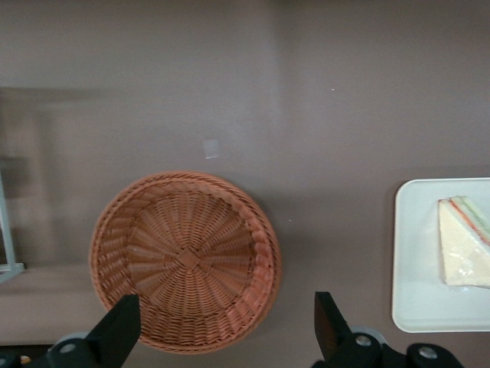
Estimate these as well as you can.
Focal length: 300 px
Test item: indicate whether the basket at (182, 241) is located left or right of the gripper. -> left
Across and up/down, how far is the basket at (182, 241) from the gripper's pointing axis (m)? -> 0.093 meters left / 0.088 meters down
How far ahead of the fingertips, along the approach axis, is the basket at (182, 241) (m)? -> roughly 0.317 meters
